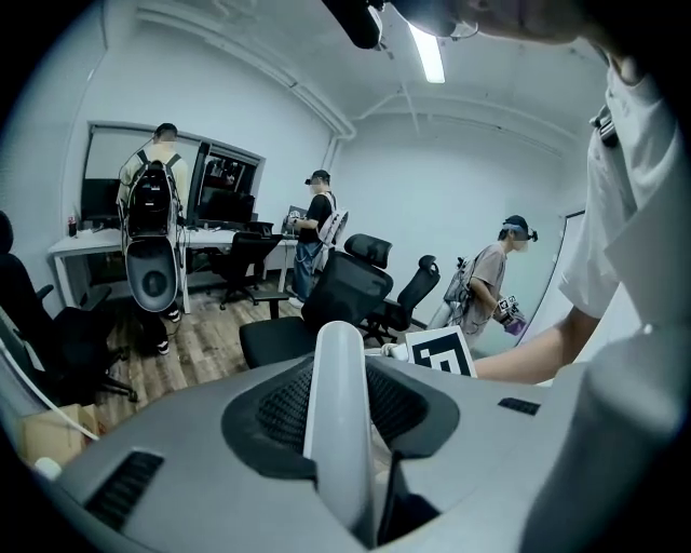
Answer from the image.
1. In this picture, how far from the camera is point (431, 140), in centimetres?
194 cm
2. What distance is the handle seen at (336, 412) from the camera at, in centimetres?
7 cm
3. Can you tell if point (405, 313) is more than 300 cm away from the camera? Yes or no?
no
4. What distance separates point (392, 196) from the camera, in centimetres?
241 cm
